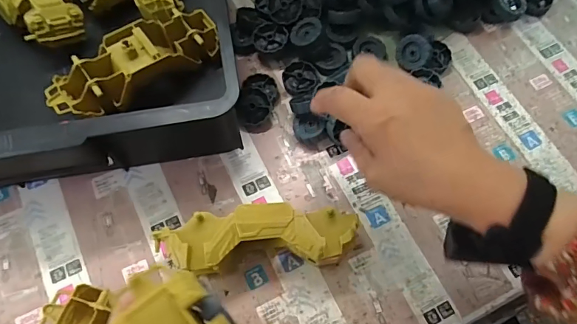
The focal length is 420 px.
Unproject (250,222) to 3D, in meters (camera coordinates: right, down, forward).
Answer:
(-0.030, 0.052, 0.350)

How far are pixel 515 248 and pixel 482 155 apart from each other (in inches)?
5.68

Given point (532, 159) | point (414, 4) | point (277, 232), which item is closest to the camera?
point (277, 232)

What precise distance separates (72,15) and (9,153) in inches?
7.98

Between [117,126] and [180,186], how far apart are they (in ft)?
0.34

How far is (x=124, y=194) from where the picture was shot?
0.43 metres

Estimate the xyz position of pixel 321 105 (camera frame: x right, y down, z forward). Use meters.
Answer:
(0.028, -0.044, 0.338)

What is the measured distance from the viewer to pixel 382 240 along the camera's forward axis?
1.289ft

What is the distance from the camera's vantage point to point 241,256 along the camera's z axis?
0.39 meters

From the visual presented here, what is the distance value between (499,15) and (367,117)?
306 millimetres

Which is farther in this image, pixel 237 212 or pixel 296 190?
pixel 296 190

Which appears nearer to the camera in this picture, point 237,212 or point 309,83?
point 237,212

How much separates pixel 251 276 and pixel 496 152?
0.929ft

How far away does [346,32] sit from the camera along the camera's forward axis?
49.5 cm

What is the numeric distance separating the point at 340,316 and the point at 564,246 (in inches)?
7.56

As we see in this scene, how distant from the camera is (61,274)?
0.40 meters

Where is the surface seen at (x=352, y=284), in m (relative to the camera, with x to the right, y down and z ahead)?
(0.060, 0.114, 0.375)

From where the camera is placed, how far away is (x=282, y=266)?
386 mm

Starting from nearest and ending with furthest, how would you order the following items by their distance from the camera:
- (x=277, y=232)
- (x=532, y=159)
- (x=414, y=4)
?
(x=277, y=232) → (x=532, y=159) → (x=414, y=4)

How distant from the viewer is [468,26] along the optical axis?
493 mm

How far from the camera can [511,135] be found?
0.43m

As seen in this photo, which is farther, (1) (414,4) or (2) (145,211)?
(1) (414,4)

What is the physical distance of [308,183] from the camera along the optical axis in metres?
0.42
